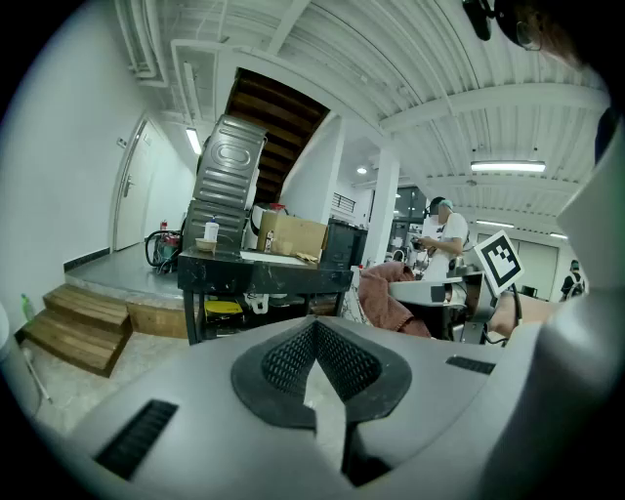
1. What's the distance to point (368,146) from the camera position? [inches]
About 111.0 inches
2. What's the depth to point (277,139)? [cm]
About 195.8 centimetres
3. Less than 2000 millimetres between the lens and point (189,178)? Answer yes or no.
No
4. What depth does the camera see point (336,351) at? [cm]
About 8.1 centimetres
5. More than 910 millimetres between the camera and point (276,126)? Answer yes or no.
Yes
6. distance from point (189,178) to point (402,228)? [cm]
About 742.1 centimetres
